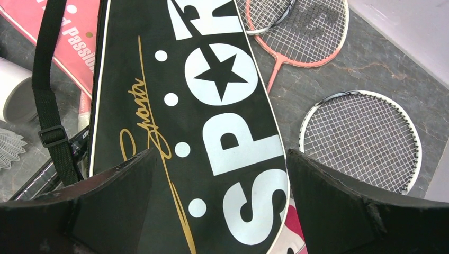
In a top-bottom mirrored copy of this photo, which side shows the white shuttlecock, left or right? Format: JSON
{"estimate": "left"}
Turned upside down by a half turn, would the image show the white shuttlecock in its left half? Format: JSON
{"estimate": "no"}
